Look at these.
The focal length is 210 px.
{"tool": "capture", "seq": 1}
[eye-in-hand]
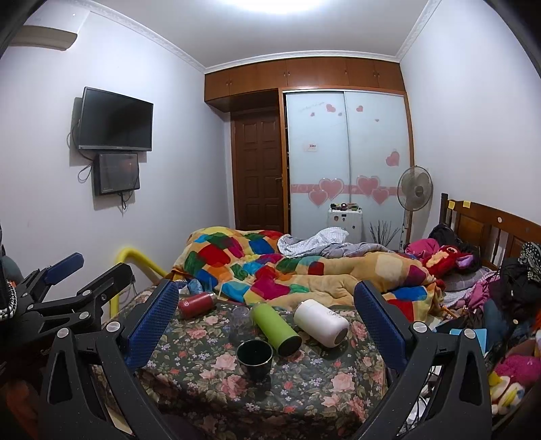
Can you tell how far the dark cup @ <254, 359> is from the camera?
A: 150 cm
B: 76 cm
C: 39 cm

C

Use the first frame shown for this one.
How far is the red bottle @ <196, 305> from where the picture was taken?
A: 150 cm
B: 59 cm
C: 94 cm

B

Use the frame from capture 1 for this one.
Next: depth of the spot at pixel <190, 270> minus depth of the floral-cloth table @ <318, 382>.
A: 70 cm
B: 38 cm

A

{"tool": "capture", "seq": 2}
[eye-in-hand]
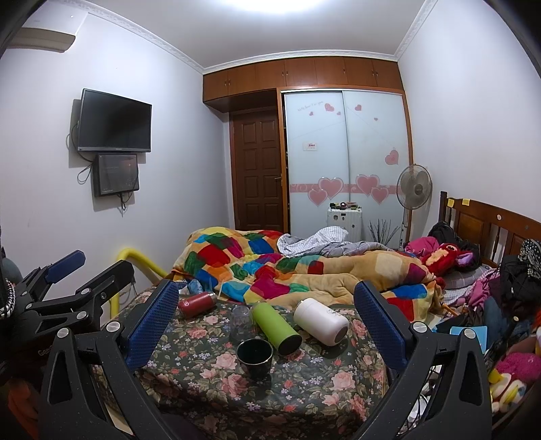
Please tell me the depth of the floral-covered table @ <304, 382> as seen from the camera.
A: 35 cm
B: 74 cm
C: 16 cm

A

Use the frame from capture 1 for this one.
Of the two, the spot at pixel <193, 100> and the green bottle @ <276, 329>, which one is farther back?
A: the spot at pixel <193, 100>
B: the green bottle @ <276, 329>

A

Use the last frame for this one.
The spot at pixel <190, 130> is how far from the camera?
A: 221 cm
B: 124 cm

A

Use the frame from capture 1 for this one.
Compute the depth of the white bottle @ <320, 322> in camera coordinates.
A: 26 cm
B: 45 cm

B

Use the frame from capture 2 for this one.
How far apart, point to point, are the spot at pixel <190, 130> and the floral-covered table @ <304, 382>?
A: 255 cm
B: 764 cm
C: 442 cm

A

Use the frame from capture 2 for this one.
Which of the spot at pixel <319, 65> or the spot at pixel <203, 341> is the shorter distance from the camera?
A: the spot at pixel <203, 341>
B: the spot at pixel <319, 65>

A

